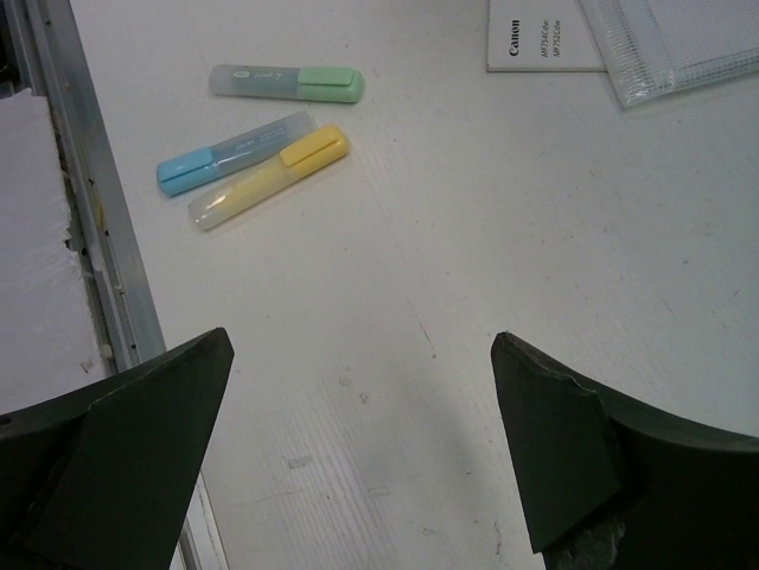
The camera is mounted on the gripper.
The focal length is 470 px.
Question: How much further along its pointing direction must the tool tip go to reach the level of the yellow highlighter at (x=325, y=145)? Answer in cm. Leave out the unit.
Answer: 19.3

Question: Is the gripper more to the left than the yellow highlighter is? Answer yes or no.
Answer: No.

